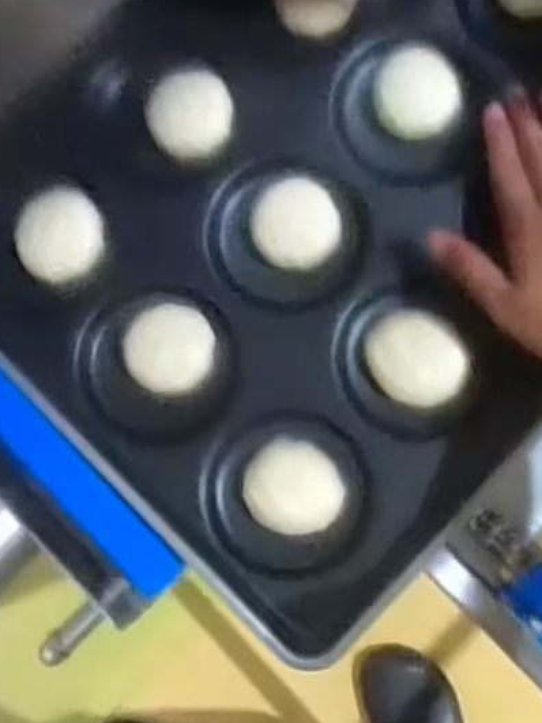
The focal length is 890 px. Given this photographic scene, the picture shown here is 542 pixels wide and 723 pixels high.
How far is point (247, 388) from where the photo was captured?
1.863ft

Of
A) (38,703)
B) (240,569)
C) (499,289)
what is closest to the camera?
(499,289)

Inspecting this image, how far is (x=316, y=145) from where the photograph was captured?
578mm

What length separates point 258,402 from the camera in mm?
567

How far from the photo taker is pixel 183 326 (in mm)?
567

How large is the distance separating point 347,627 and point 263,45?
0.38 meters

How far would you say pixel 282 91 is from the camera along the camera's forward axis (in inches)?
23.02

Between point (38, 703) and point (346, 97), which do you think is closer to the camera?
point (346, 97)

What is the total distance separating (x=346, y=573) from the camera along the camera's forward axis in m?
0.54

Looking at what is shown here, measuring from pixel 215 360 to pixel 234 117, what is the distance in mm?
162

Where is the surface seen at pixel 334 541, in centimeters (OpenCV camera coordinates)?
(3.9, 10.9, 54.7)

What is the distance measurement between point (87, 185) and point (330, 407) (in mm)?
216

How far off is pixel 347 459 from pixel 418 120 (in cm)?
22.4

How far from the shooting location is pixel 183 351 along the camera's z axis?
1.854ft

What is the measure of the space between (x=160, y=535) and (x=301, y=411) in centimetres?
11.5

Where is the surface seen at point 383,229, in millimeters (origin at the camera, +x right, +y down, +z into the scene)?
(72, -85, 567)

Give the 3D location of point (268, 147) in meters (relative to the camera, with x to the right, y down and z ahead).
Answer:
(-0.001, -0.141, 0.579)

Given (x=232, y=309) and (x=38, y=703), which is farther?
(x=38, y=703)

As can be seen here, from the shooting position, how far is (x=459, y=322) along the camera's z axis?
21.78 inches

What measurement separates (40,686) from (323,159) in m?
0.96

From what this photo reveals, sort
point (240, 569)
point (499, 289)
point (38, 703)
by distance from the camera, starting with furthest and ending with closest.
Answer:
point (38, 703), point (240, 569), point (499, 289)

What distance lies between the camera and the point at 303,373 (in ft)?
1.86

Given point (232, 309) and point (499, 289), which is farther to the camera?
point (232, 309)
